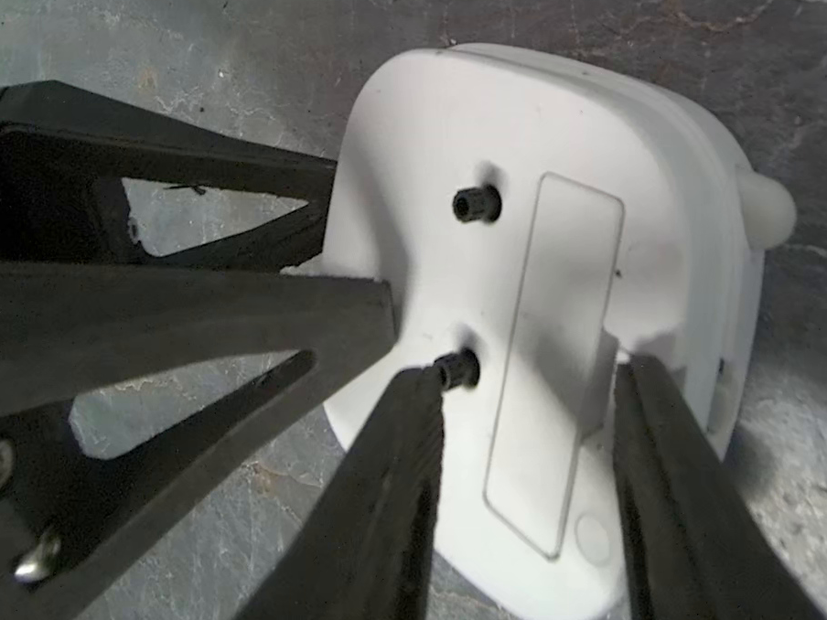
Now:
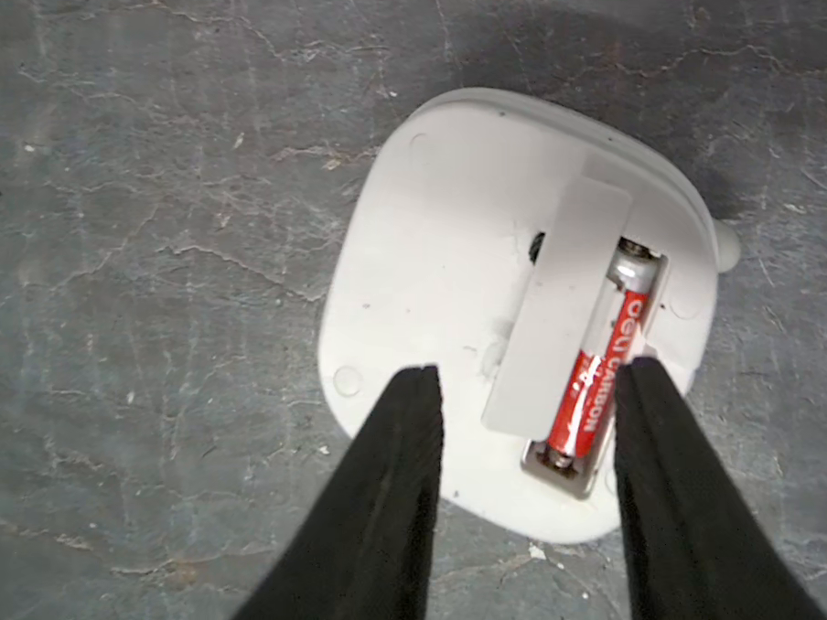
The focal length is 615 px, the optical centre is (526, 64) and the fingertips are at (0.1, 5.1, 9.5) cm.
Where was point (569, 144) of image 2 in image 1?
[525, 84]
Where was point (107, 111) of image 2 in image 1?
[263, 46]
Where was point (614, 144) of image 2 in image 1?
[593, 83]
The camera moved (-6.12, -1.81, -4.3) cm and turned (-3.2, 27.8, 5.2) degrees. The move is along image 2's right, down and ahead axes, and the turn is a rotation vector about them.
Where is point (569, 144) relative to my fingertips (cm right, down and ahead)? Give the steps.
In image 1: (525, 84)
Lens distortion: small
Corrected for the turn = (525, 84) rotated by (3.2, -27.8, -5.2) degrees = (201, 64)
Disparity in x = 201 - 569 = -368 px
Pixels from centre = 201 - 526 = -325 px
Depth = (focal length * move right - pixels from centre * move ahead) / disparity = (615 * (-6.12) - (-325) * (-4.3)) / (-368) = (-3763.8 - 1397.5) / (-368) = -5161.3 / (-368) = 14.0 cm
Right of the camera = (x - centre x) * depth / focal length = (569 - 526) * 14.0 / 615 = 1.0 cm
Down from the camera = (y - centre y) * depth / focal length = (144 - 64) * 14.0 / 615 = 1.8 cm
Offset = (right, down, depth) - fingertips = (1.0, 1.8, 14.0) - (0.1, 5.1, 9.5) = (0.9, -3.3, 4.5) cm
Would closing now pinch that exact spot? no
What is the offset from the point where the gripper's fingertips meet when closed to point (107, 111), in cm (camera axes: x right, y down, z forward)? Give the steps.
In image 1: (263, 46)
Lens distortion: small
Corrected for the turn = (263, 46) rotated by (3.2, -27.8, -5.2) degrees = (-236, 48)
Disparity in x = -236 - 107 = -343 px
Pixels from centre = -236 - 526 = -762 px
Depth = (focal length * move right - pixels from centre * move ahead) / disparity = (615 * (-6.12) - (-762) * (-4.3)) / (-343) = (-3763.8 - 3276.6) / (-343) = -7040.4 / (-343) = 20.5 cm
Right of the camera = (x - centre x) * depth / focal length = (107 - 526) * 20.5 / 615 = -14.0 cm
Down from the camera = (y - centre y) * depth / focal length = (111 - 64) * 20.5 / 615 = 1.6 cm
Offset = (right, down, depth) - fingertips = (-14.0, 1.6, 20.5) - (0.1, 5.1, 9.5) = (-14.1, -3.5, 11.0) cm
Would closing now pinch that exact spot? no
